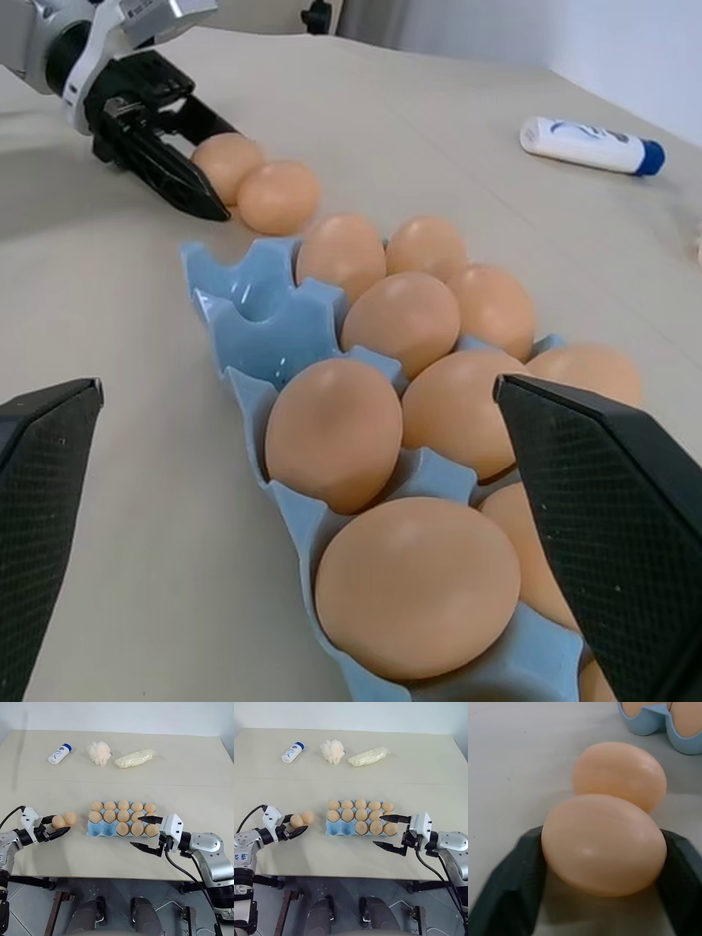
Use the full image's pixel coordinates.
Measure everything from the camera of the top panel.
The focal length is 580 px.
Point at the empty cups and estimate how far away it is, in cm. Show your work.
Pixel: (252, 306)
Endpoints: (202, 318), (345, 308)
Apparent size = √((345 - 202)² + (318 - 308)²) = 143 px
True size ≈ 6.2 cm
Distance from the camera = focal length × true size / apparent size = 580 × 6.2 / 143 = 25.1 cm
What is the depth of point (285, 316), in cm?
24.8
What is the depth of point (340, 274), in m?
0.257
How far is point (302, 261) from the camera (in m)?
0.266
